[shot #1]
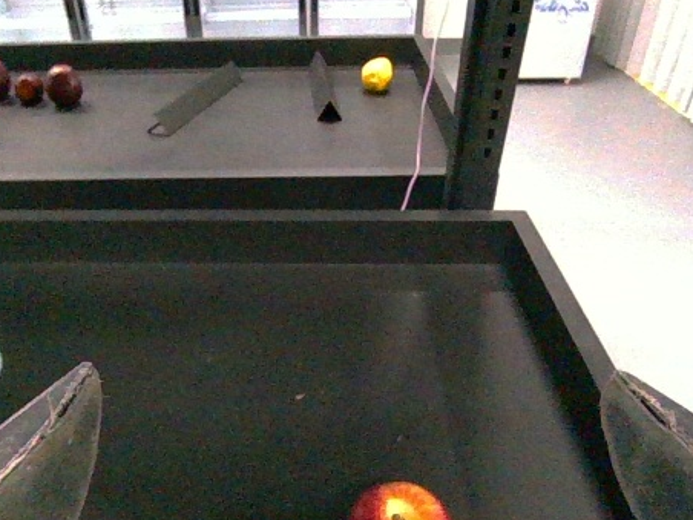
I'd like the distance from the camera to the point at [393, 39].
Roughly 1494mm
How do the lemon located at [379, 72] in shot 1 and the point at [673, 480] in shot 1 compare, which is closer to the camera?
The point at [673, 480] in shot 1
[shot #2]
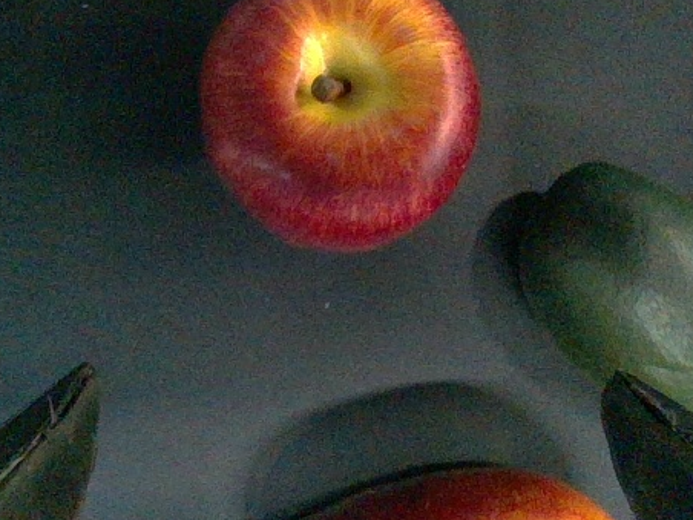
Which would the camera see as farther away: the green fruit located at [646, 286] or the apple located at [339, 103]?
The green fruit
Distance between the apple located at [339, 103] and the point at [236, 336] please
Roughly 94mm
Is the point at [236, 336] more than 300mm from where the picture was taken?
No
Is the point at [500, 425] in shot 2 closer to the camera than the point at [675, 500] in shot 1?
No
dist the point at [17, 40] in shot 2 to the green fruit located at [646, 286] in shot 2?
Roughly 219mm
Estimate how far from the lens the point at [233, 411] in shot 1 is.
Roughly 614mm
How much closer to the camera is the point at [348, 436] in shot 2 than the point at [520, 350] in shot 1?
491mm
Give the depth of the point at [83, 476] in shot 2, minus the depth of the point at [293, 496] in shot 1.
-445mm
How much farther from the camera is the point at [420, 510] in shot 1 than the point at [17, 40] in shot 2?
260mm
